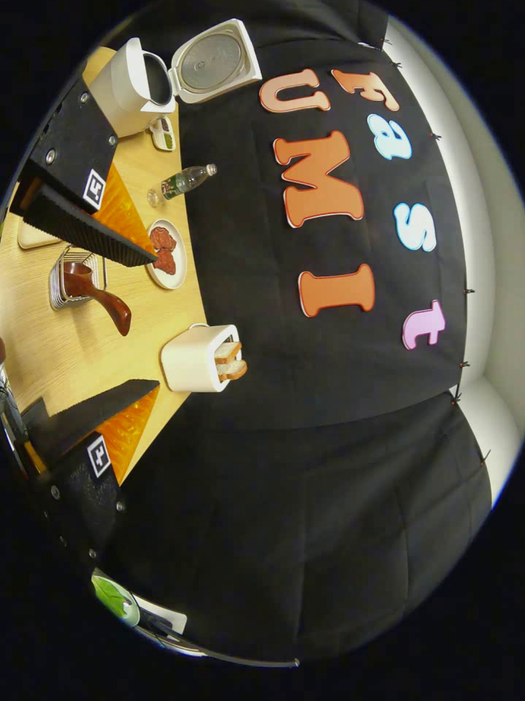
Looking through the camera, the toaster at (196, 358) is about 0.496 meters away.
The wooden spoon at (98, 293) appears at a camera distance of 0.215 meters.
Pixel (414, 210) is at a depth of 0.584 meters.
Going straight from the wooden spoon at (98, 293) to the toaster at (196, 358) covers 0.301 meters.
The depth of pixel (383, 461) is 0.691 meters.
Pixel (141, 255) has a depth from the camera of 0.116 meters.
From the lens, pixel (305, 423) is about 0.977 meters away.
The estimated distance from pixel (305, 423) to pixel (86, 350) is 0.931 meters.
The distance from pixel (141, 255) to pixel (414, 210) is 0.990 meters.
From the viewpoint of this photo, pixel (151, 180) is 0.467 meters away.
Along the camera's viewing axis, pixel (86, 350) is 0.297 meters out.
